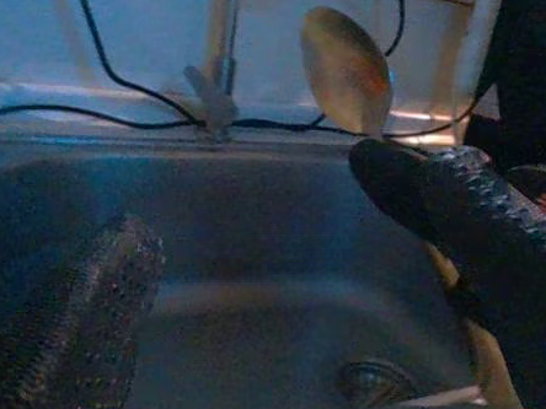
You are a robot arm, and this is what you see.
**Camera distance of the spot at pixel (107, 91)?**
21.0 inches

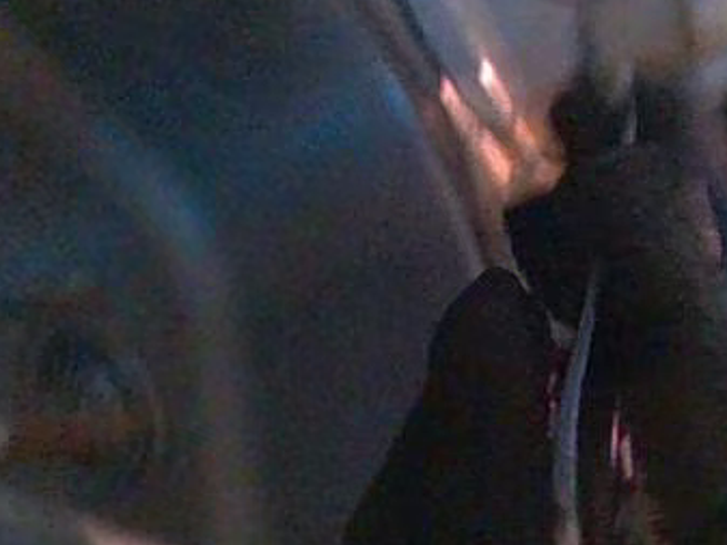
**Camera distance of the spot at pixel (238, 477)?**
19.5 inches

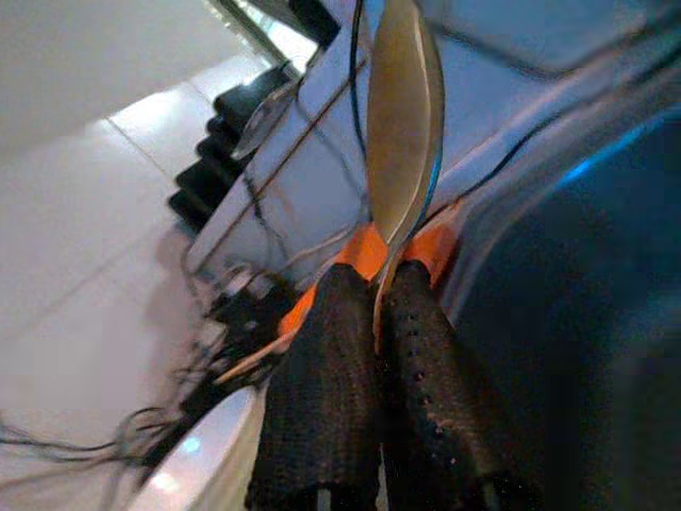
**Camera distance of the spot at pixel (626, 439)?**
13.0 inches

